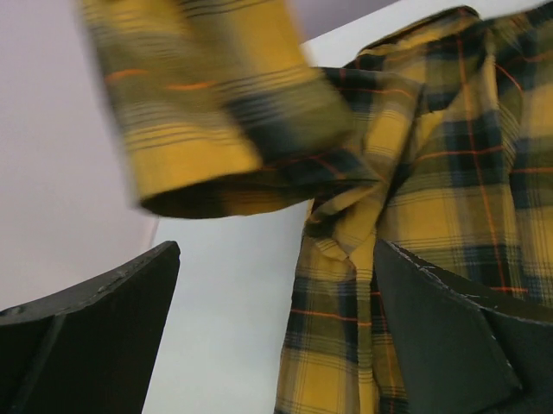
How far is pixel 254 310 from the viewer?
42.2cm

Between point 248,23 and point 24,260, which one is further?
point 24,260

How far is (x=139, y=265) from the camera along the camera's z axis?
0.112 m

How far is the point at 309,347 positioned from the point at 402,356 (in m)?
0.247

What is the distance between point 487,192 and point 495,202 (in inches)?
0.45

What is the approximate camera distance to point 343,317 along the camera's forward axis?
33.3 centimetres

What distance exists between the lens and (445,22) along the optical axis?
425 millimetres

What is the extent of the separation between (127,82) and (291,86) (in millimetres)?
80

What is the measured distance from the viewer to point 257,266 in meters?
0.450

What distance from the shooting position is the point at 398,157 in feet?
1.163

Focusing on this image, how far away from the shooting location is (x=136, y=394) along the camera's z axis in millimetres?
104

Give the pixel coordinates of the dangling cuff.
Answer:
[200, 129]

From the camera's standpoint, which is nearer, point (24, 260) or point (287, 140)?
point (287, 140)

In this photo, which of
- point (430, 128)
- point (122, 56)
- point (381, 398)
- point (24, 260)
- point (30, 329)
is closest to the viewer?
point (30, 329)

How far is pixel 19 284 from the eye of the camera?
1.524ft

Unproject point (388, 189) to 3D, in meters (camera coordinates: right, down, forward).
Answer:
(0.112, -0.019, 0.350)

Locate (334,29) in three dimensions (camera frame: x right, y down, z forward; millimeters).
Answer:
(94, -313, 584)

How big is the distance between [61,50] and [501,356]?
692 millimetres
